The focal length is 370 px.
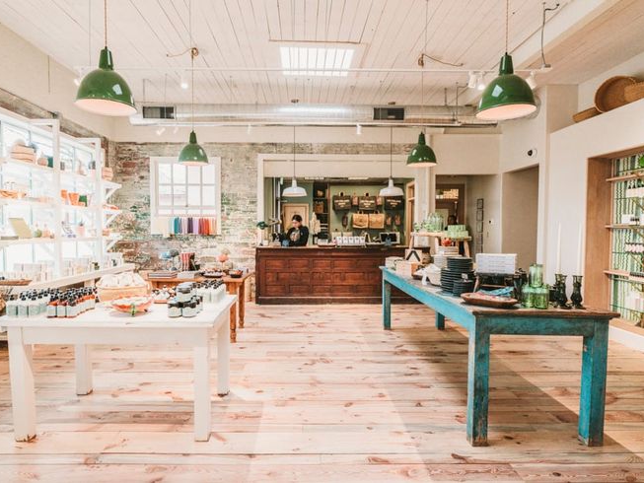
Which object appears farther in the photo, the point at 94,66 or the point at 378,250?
the point at 378,250

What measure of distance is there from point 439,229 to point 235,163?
5111 millimetres

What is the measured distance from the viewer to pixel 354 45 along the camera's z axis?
5.68 metres

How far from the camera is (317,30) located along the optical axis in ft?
17.1

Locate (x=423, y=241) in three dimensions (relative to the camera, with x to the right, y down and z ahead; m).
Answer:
(2.38, -0.01, 8.90)

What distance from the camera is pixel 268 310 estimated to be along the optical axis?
279 inches

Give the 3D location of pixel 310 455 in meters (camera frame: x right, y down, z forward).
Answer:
(-0.08, 1.46, 2.54)

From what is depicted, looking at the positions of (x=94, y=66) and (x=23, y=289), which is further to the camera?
(x=94, y=66)

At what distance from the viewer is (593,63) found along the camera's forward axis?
5.93m

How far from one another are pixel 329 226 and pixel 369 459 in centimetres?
987

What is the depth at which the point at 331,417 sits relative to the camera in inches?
120

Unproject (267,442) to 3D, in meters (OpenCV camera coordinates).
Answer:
(-0.39, 1.45, 2.68)

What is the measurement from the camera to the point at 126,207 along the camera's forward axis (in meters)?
8.64

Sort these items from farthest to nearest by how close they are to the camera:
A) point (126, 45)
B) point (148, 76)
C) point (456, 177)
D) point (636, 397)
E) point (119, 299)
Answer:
point (456, 177), point (148, 76), point (126, 45), point (636, 397), point (119, 299)

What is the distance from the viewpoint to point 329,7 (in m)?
4.69

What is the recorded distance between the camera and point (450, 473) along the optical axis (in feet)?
7.85

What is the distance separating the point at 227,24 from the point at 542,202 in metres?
6.17

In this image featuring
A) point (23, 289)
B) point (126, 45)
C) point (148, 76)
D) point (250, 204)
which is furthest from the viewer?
point (250, 204)

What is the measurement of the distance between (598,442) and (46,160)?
7.08 m

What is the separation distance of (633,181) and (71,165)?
9.55 metres

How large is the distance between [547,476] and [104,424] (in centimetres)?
315

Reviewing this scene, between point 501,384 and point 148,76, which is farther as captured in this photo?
point 148,76

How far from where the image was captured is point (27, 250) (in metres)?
5.82
